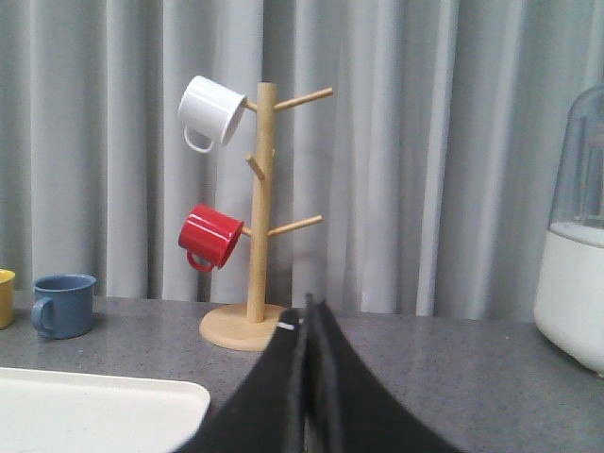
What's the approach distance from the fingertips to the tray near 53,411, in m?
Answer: 0.251m
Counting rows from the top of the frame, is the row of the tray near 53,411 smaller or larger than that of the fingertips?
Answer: larger
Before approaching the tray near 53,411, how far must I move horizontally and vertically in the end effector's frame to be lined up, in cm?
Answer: 23.8cm left, 25.8cm down
